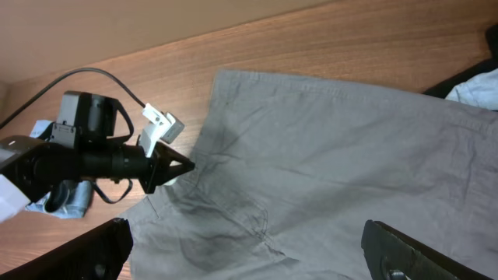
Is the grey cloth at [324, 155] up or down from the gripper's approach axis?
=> Down.
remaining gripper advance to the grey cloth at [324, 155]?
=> Around 307 mm.
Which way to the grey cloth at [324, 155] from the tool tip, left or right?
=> Right.
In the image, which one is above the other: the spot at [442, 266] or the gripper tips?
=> The gripper tips.
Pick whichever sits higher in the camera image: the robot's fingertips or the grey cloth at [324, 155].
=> The grey cloth at [324, 155].
